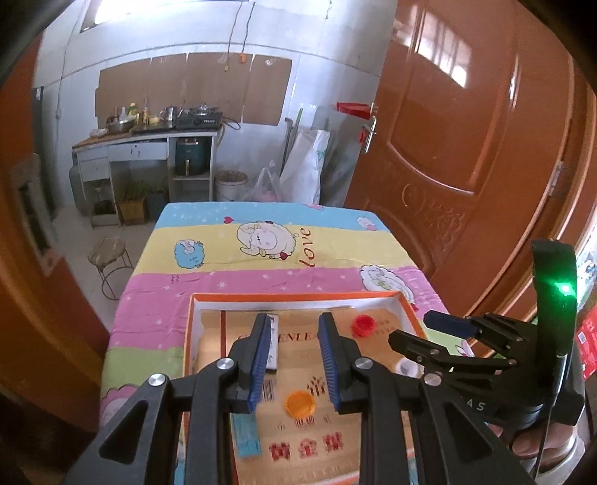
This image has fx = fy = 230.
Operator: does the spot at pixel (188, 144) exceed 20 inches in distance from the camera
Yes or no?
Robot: Yes
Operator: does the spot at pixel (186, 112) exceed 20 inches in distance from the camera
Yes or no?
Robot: Yes
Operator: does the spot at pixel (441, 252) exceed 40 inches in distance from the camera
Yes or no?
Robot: No
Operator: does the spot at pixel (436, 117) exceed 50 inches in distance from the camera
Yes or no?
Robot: No
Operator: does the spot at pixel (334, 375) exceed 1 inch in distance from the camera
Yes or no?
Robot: Yes
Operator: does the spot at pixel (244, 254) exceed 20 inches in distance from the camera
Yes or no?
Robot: No
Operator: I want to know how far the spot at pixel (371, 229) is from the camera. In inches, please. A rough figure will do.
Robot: 21 inches
